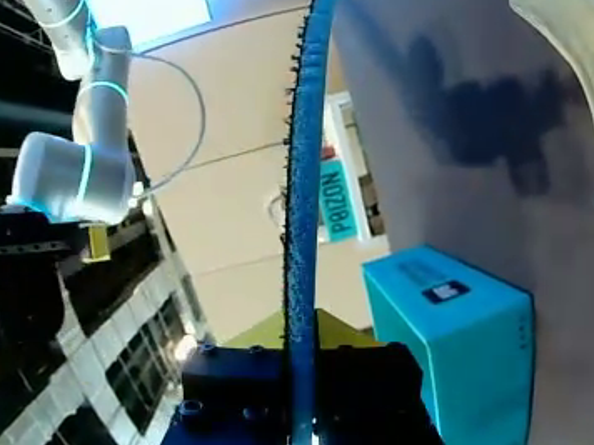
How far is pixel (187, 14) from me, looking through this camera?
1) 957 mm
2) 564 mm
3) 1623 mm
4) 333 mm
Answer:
3
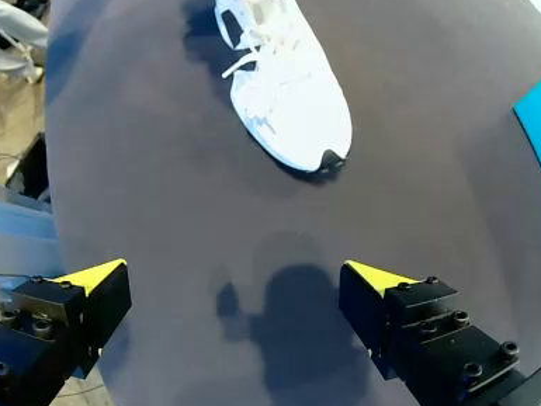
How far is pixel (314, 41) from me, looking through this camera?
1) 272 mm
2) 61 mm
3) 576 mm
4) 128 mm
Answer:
1
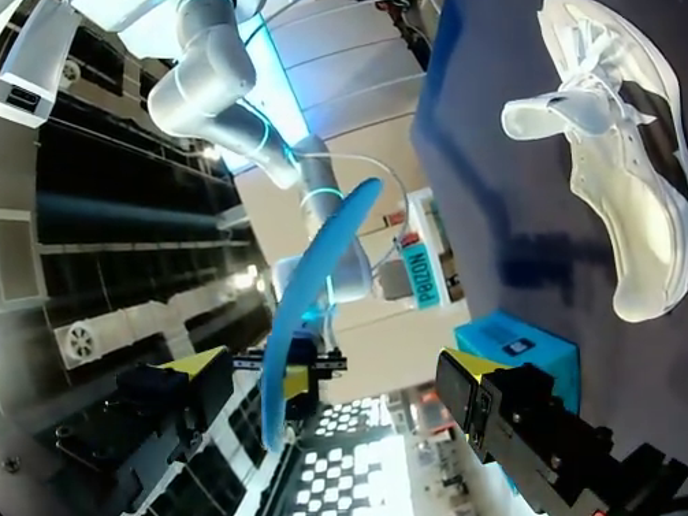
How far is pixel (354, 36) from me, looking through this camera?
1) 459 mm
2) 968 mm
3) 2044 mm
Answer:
3
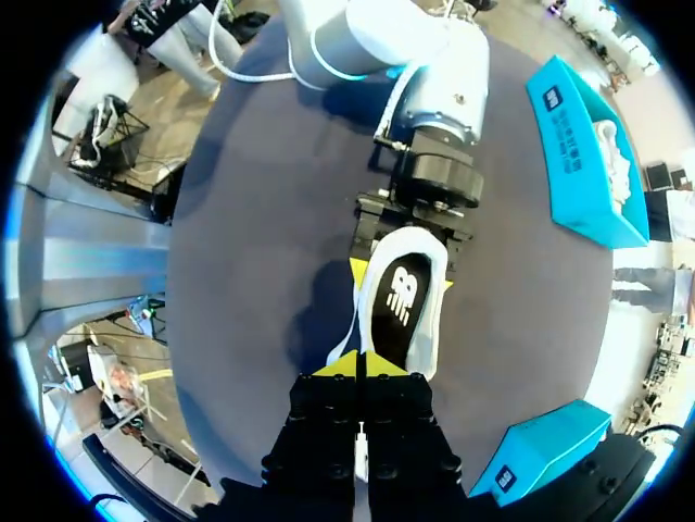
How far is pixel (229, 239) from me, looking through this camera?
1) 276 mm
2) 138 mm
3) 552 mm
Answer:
1
